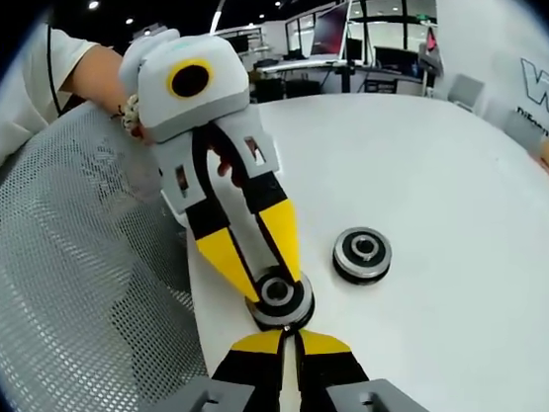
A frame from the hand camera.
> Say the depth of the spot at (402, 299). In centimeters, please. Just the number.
11.7
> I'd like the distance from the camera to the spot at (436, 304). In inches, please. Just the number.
4.2
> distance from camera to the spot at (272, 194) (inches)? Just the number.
5.1
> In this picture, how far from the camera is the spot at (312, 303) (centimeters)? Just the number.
12.0
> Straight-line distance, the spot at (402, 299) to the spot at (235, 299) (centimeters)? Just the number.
12.0
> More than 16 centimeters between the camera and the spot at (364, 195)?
Yes.
